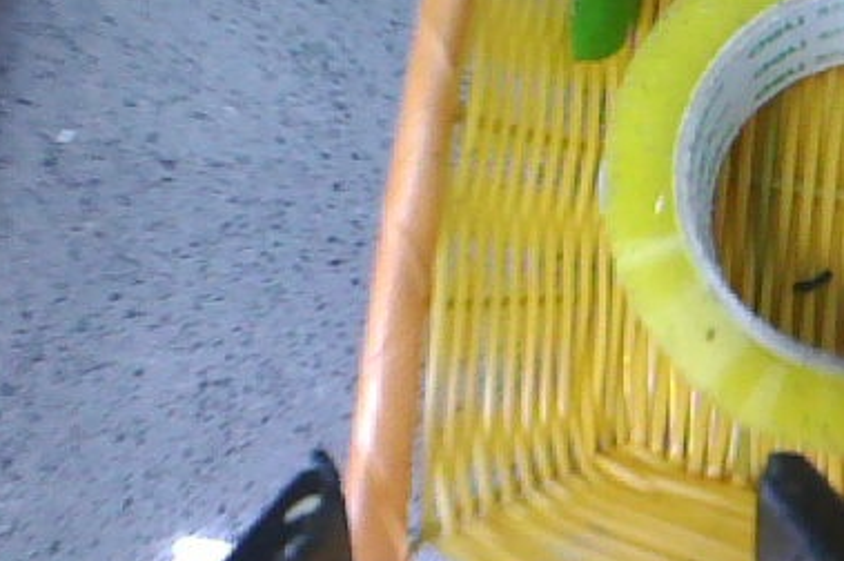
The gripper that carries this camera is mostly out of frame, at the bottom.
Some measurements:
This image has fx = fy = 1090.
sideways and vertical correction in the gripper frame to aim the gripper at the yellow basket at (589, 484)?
Right 13 mm, then down 69 mm
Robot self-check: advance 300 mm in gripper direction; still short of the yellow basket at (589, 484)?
No
